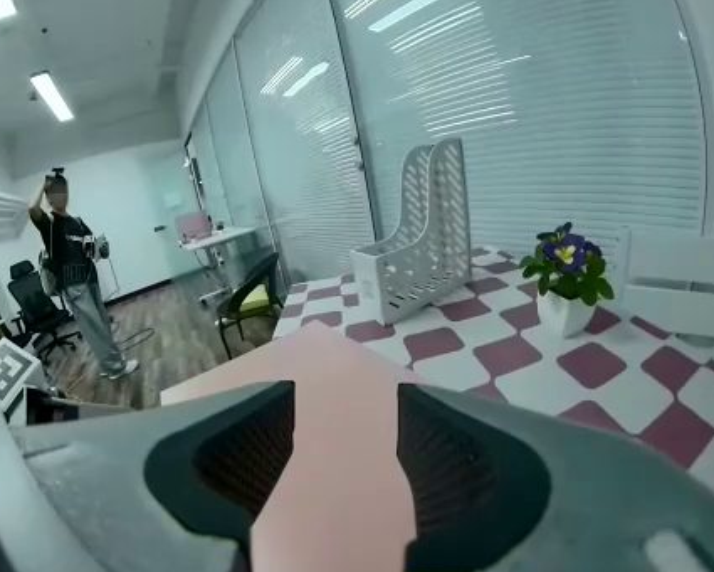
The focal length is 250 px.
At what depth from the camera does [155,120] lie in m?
2.946

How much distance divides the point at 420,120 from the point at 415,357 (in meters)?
0.757

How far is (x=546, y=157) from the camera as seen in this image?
1.713 feet

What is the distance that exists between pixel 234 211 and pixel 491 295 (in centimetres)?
268.8

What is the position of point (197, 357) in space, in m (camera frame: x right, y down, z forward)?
(-1.398, 0.656, 2.006)

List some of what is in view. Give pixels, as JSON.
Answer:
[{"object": "person", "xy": [73, 275]}, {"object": "folder", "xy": [335, 510]}]

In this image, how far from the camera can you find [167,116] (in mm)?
3033

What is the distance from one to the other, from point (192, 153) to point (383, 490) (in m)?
4.708

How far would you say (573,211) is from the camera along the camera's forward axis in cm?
52.8

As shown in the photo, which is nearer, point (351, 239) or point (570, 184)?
point (570, 184)

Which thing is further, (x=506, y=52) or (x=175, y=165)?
(x=175, y=165)

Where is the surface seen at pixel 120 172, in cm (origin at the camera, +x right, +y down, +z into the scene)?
(-381.3, -174.1, 291.2)

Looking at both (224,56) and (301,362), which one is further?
(224,56)

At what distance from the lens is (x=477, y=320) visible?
0.407m

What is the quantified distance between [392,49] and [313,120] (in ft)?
1.754

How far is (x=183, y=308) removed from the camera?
3.063 meters

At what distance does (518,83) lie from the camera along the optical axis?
480 millimetres

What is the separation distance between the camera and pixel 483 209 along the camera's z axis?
718 mm
